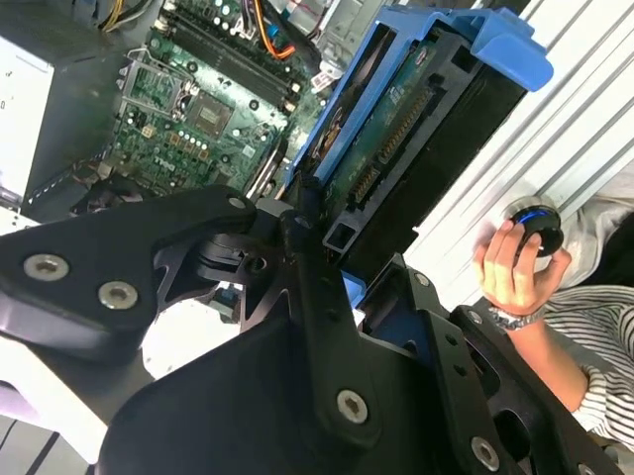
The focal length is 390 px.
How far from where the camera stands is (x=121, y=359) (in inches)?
2.56

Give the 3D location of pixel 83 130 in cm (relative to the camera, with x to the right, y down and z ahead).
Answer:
(-23.3, -10.6, 39.2)

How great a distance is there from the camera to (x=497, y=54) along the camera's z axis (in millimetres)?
96

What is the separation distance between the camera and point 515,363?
10.1 centimetres

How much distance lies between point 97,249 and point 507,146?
0.49 meters

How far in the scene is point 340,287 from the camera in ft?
0.30

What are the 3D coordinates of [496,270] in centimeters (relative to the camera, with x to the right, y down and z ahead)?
(22.5, 4.3, 48.6)

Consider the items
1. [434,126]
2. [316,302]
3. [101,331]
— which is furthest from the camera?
[434,126]

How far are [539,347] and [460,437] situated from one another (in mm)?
622

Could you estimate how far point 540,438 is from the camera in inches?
3.36

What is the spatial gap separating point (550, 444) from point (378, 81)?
0.11 m

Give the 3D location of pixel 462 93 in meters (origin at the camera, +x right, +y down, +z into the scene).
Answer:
(0.039, -0.038, 0.105)

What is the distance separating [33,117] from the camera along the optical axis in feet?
1.02

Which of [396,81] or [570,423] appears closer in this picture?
[570,423]

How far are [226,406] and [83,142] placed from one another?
1.423 ft

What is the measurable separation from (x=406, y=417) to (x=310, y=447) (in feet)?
0.07

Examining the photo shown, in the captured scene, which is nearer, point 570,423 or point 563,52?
point 570,423

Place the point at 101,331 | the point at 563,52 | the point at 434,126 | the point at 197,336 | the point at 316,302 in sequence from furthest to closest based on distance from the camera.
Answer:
the point at 197,336 > the point at 563,52 > the point at 434,126 > the point at 316,302 > the point at 101,331

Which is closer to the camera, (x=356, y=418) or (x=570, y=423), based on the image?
(x=356, y=418)

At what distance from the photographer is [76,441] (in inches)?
2.43

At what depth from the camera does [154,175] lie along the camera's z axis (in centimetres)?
48.6

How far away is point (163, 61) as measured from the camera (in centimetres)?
41.3

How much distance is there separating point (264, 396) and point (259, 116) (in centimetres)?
41.4
